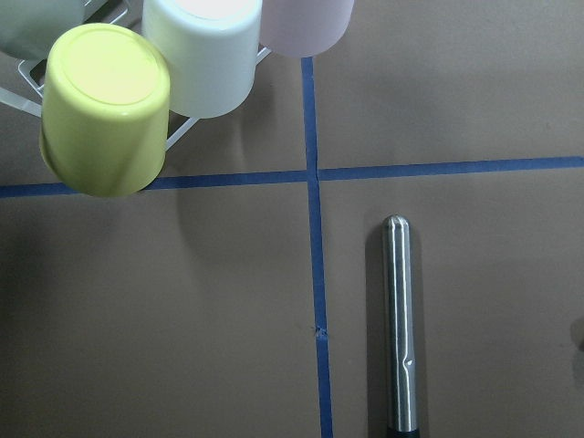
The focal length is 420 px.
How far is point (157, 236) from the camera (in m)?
0.358
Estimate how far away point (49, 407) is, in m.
0.356
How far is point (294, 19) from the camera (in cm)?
24.7
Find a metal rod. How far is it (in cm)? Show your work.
Pixel: (402, 412)
Edge pixels: (386, 325), (412, 324)
Apparent span = √((412 − 386)² + (325 − 324)²) = 26 px
Real span ≈ 2.1 cm
Distance = focal length × real span ÷ apparent span = 420 × 2.1 ÷ 26 = 33.9 cm
